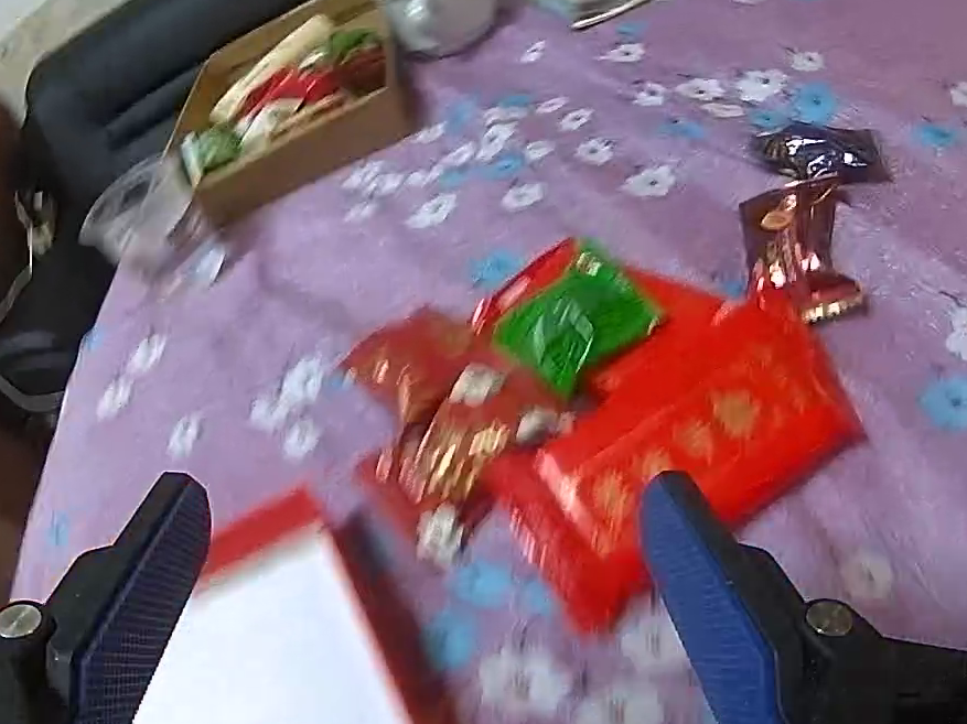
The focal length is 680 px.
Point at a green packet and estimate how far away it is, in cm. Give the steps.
Pixel: (594, 314)
Edges: (530, 369), (627, 277)
Size in the image = sqrt((627 - 530)**2 + (369 - 277)**2) = 134 px
Physical size ~ 4.8 cm
Depth = focal length * physical size / size in the image = 680 * 4.8 / 134 = 24.4 cm
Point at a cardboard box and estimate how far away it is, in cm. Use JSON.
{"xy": [379, 120], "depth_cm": 43.3}
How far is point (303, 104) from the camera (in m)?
0.540
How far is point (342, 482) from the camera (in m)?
0.261
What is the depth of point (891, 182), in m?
0.237
